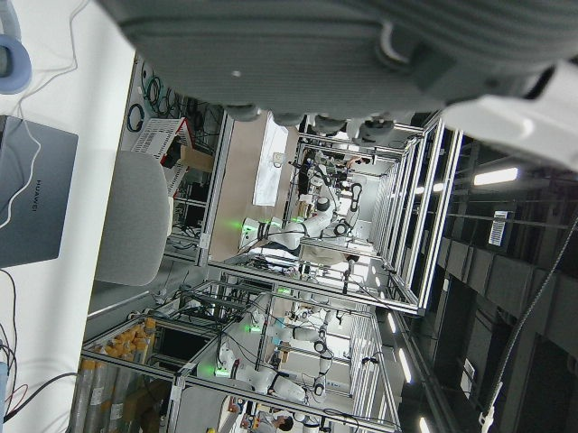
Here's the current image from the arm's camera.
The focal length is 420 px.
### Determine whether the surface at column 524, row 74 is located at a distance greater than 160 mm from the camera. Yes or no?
no

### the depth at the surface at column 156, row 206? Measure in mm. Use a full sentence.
The surface at column 156, row 206 is at a depth of 1162 mm.

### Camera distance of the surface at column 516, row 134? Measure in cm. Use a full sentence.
In camera coordinates, the surface at column 516, row 134 has a depth of 10.9 cm.

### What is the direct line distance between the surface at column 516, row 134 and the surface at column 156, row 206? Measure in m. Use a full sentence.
The 3D distance between the surface at column 516, row 134 and the surface at column 156, row 206 comes to 1.138 m.

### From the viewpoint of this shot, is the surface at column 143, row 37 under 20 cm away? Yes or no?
yes

